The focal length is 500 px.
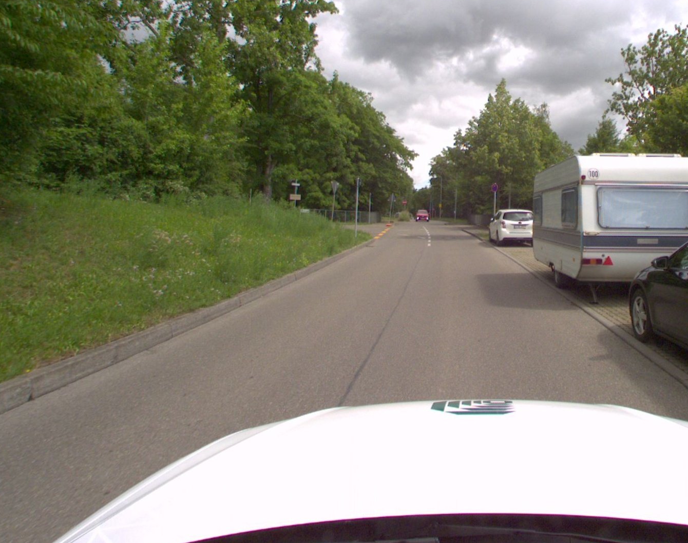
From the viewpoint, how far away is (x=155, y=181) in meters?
17.8

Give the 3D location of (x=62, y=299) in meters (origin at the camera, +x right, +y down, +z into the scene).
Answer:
(-3.19, 0.27, 7.01)

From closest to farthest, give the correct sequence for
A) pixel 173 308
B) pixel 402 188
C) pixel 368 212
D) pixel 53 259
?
1. pixel 173 308
2. pixel 53 259
3. pixel 368 212
4. pixel 402 188

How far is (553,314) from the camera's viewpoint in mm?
7005

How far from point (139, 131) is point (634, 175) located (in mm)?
14825

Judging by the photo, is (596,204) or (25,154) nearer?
(596,204)

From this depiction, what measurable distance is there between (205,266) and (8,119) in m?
3.52

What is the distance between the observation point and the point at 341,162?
43282 millimetres

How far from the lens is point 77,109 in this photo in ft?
30.8

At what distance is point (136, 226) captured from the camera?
11.8 m

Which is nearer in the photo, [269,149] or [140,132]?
[140,132]

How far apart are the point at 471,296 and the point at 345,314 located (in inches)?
98.7

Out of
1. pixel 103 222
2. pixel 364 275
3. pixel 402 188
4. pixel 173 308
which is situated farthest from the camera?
pixel 402 188

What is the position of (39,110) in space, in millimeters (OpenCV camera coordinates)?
(-4745, -2645, 9277)

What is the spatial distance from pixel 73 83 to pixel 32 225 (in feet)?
10.2

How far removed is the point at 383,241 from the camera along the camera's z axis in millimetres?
25605

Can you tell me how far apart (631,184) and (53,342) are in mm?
7557

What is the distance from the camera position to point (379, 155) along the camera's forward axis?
49012mm

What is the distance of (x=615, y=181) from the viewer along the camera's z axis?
706cm

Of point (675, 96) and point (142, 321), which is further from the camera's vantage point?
point (675, 96)

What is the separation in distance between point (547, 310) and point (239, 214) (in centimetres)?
1402

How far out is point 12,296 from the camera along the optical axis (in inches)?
264

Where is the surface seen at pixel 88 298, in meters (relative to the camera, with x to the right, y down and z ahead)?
(-3.05, 0.27, 7.32)
